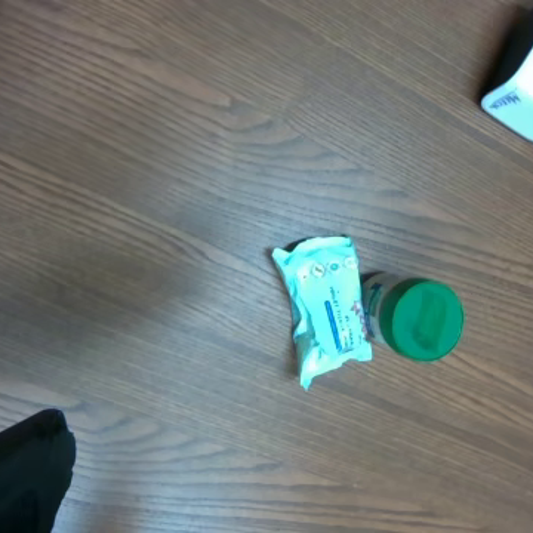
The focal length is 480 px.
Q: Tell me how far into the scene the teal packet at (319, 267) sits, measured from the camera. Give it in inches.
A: roughly 16.7 inches
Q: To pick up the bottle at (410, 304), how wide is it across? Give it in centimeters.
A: roughly 8.2 centimeters
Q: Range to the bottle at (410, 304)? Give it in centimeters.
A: roughly 38.1 centimeters
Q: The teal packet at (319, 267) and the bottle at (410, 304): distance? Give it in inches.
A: roughly 3.5 inches
